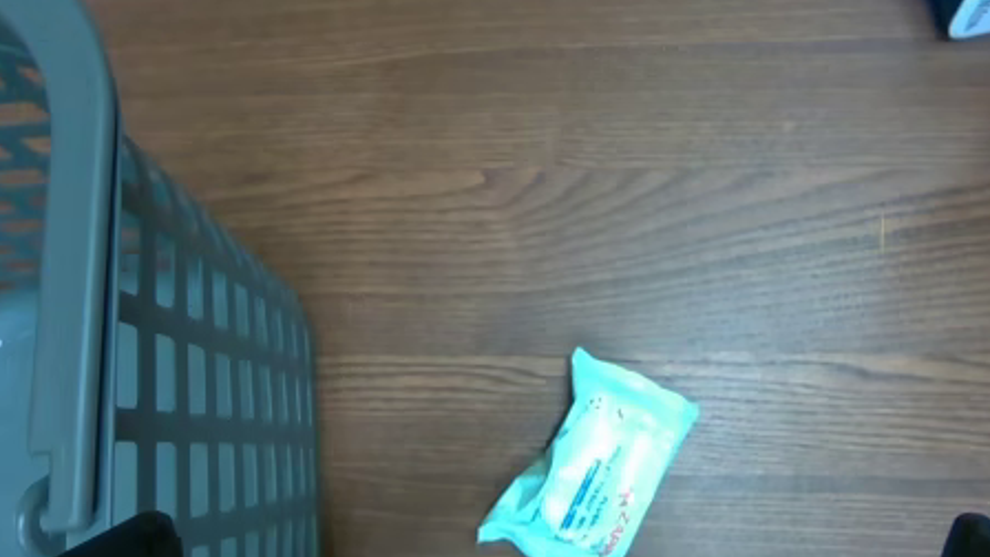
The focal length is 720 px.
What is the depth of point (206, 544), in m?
0.26
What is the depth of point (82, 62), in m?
0.19
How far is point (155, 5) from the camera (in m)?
0.52
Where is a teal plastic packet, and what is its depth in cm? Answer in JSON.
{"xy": [569, 511], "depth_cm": 39.8}
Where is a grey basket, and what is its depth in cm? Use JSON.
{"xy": [76, 394], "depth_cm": 16.8}
